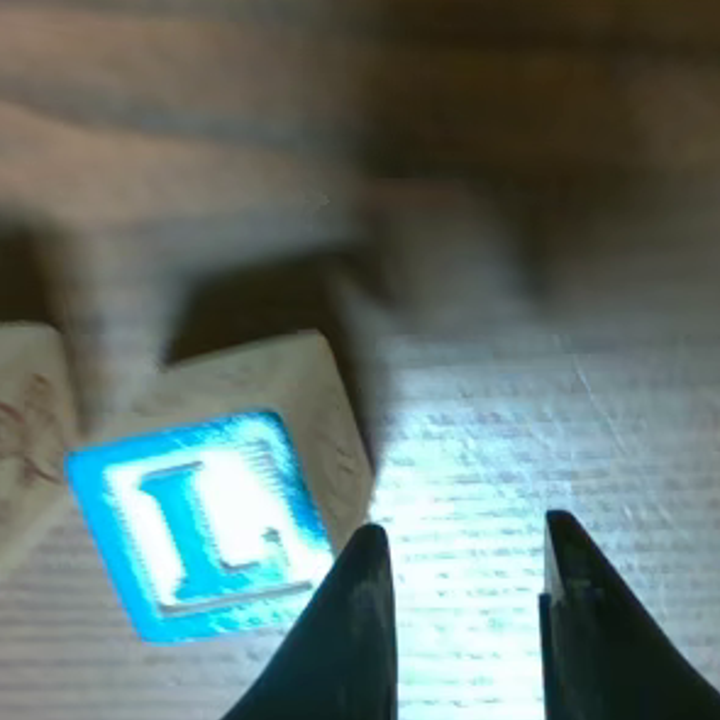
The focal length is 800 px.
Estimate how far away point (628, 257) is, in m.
0.121
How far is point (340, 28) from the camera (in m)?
0.115
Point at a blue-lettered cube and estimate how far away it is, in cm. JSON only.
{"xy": [223, 477], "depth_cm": 10.1}
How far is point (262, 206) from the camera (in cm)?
12.2
